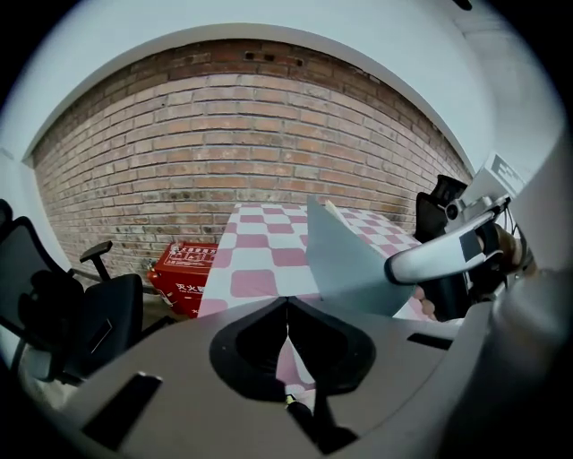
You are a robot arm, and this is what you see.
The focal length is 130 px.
Does the brick wall seen at 268,134 lie beyond 25cm of the camera? Reply YES or NO.
Answer: YES
Estimate how far from the lens point 389,337 is. Measure in centimetres.
Answer: It's 4.1cm away.
Tell me which of point 192,289 and point 242,109 is more distant from the lens.
Answer: Point 192,289 lies farther out.
How far away from the viewer does point 166,190 sit, in centimetres?
Answer: Approximately 47.5cm.
Which of point 322,159 and point 332,318 is at the front, depth-wise?
Answer: The closer one is point 332,318.
How much distance lies between point 389,337 and the brick wall seen at 268,134, point to point, in centimetres?
Answer: I'd say 60.3cm.
